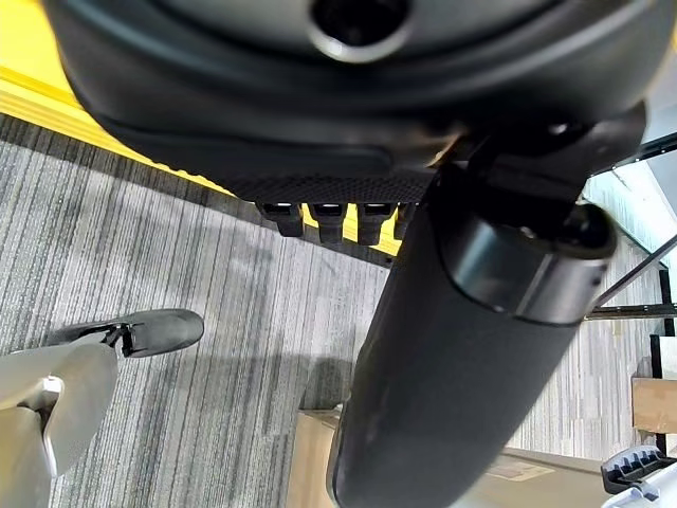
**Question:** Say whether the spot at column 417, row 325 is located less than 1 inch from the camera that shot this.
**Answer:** No

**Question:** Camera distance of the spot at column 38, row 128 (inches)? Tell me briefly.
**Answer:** Its depth is about 18.7 inches.

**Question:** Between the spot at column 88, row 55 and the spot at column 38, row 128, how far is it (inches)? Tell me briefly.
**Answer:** Roughly 25.6 inches.

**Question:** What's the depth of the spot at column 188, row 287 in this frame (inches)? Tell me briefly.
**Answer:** It's about 21.9 inches away.

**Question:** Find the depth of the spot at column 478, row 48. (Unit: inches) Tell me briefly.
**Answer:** Close to 1.6 inches.

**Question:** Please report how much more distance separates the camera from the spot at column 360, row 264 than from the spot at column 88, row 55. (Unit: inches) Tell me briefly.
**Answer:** Close to 28.2 inches.

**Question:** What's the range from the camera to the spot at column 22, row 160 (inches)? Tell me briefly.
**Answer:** I'd say 18.2 inches.

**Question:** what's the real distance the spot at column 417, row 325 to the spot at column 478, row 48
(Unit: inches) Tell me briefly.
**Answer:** Around 1.7 inches, point to point.

